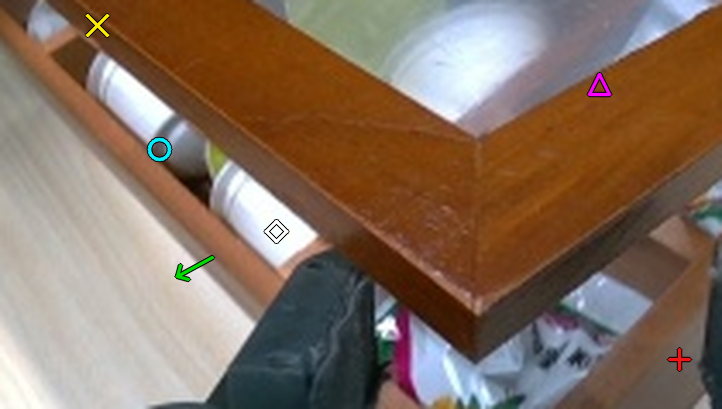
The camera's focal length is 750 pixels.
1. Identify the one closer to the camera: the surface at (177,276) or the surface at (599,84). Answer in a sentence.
Between the surface at (177,276) and the surface at (599,84), the one that comes first in depth is the surface at (599,84).
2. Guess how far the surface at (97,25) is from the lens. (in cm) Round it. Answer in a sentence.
The depth at the surface at (97,25) is 14 centimetres.
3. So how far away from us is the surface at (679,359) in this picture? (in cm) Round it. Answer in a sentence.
The surface at (679,359) lies at roughly 13 centimetres from the camera.
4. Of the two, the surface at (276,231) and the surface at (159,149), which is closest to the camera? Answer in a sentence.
Of the two, the surface at (276,231) and the surface at (159,149), the one nearest the camera is the surface at (276,231).
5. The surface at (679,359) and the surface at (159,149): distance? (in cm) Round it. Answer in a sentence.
Measured point to point, the surface at (679,359) and the surface at (159,149) are 15 centimetres apart.
